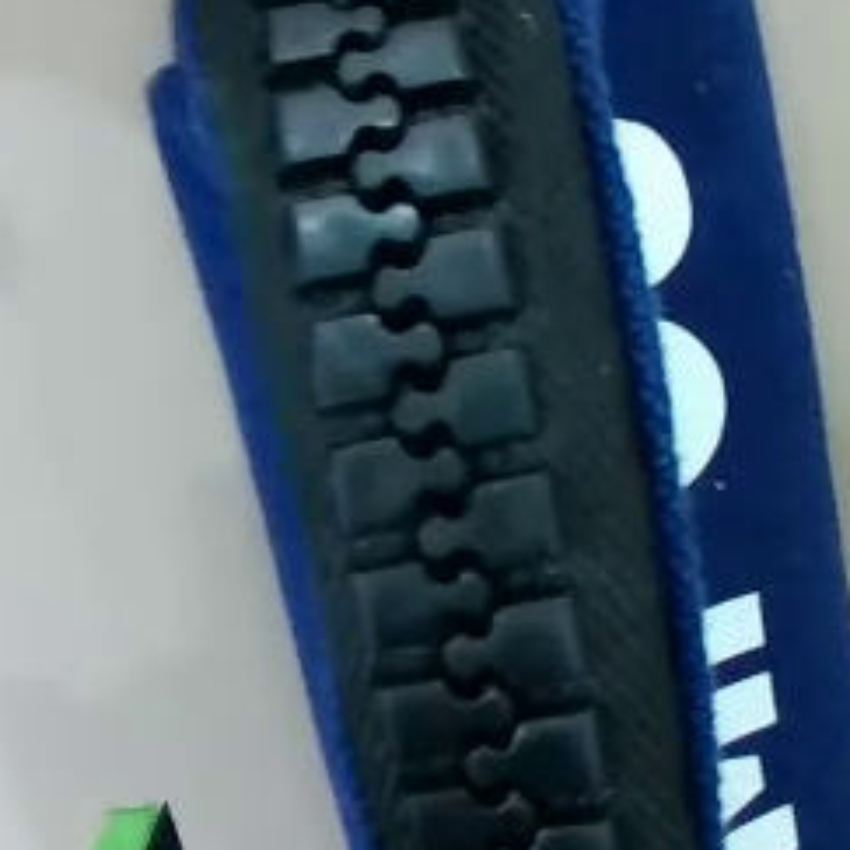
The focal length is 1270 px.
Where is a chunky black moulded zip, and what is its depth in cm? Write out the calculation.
Location: (376, 29)
Endpoints: (319, 593), (651, 524)
Size in the image = √((651 - 319)² + (593 - 524)²) = 339 px
Physical size ≈ 2.3 cm
Depth = focal length · physical size / size in the image = 1270 · 2.3 / 339 = 8.6 cm
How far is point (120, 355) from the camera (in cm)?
18.1
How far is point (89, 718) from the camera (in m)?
0.20
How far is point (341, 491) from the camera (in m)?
0.08
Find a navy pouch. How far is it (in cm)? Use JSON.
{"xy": [466, 117], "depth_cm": 8.2}
